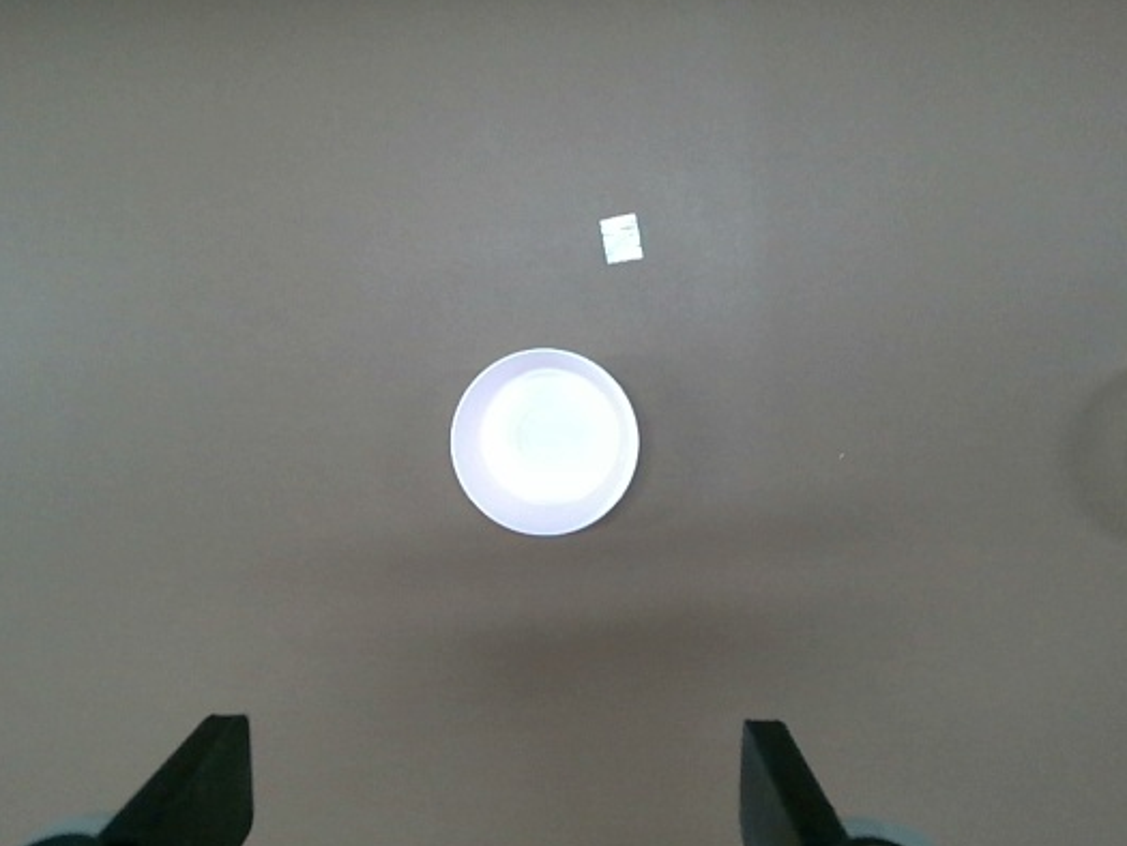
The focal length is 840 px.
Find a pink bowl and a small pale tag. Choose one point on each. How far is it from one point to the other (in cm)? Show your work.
Pink bowl: pixel (542, 441), depth ~ 56.9 cm
Small pale tag: pixel (621, 239), depth ~ 55.6 cm
Gap across the image ~ 14.5 cm
Depth gap = 56.9 - 55.6 = 1.3 cm
Distance = sqrt(gap across the image**2 + depth gap**2) = sqrt(14.5**2 + 1.3**2) = 14.6 cm
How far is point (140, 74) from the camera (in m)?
0.567
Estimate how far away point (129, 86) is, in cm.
56.8
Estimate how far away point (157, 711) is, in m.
0.610
